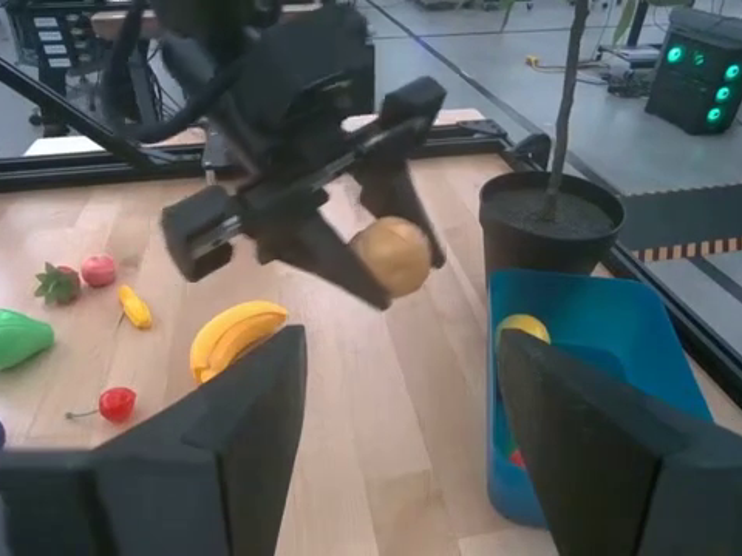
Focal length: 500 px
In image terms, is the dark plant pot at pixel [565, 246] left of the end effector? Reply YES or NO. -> NO
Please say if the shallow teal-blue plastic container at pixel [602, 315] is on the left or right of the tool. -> Right
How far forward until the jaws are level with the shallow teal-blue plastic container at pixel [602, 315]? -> 28.1 cm
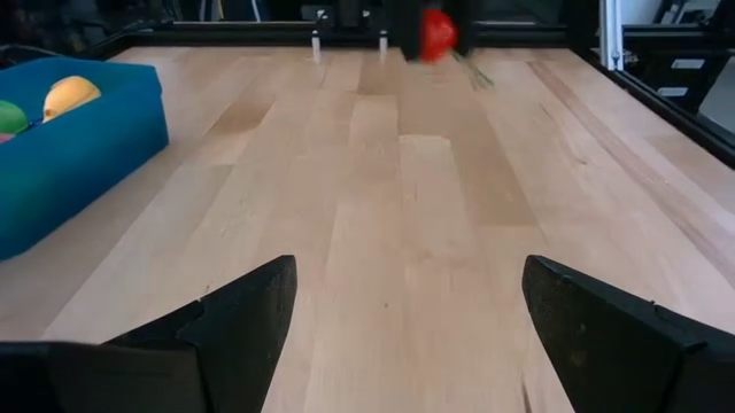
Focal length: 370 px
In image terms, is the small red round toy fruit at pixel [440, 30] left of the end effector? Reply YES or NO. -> NO
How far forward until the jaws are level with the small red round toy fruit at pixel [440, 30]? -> 10.4 cm
